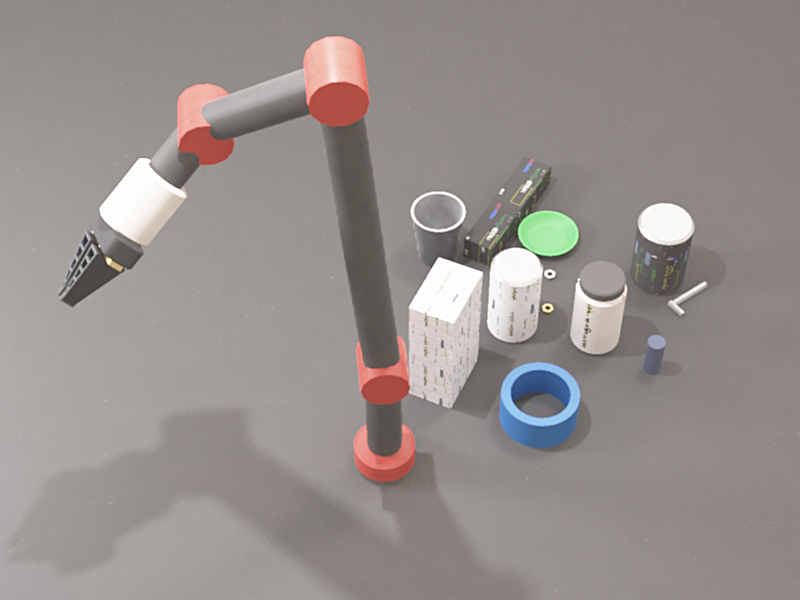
Q1. I'm wondering whether the box near (x=507, y=211) is less wide than 0.02 meters.
A1. no

Q2. How far does the camera sit from the cup near (x=437, y=226)? (Unit: metres) No need to be exact.
A2. 2.2 meters

Q3. Let me know the depth of the can near (x=514, y=295). (Unit: metres) No need to be exact.
A3. 2.0 meters

